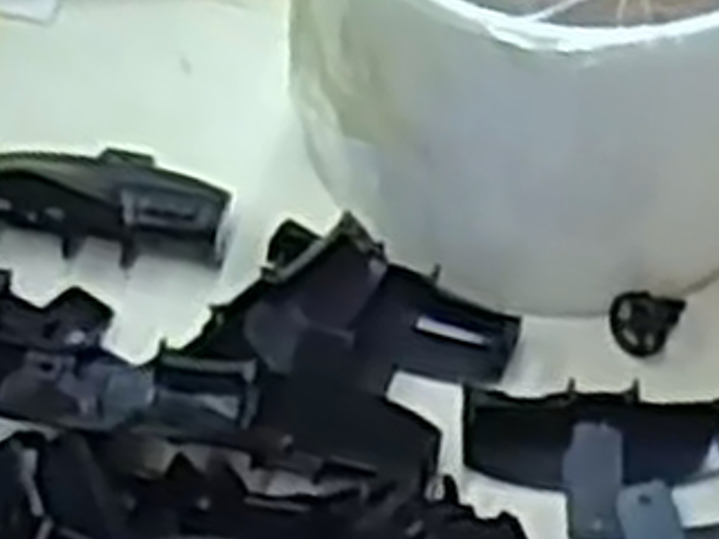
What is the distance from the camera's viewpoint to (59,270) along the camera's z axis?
0.967 feet

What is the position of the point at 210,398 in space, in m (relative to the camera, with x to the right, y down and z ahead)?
(-0.022, 0.019, 0.263)

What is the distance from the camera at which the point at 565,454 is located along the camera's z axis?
0.915 feet

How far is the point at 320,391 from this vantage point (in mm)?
278

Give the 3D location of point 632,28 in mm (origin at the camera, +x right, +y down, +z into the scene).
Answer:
(35, -31, 232)

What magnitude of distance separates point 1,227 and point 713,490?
0.122 meters

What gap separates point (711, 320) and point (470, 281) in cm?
4.0

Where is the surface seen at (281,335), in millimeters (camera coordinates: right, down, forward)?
(-12, 10, 281)

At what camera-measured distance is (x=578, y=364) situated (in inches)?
11.39

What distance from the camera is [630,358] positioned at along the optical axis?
0.286 m

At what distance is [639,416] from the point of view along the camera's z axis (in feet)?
0.910

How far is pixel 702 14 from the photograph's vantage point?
232 mm

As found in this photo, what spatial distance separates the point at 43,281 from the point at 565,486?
91 mm

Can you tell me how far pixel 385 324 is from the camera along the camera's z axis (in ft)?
0.928

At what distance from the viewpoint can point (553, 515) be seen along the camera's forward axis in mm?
274
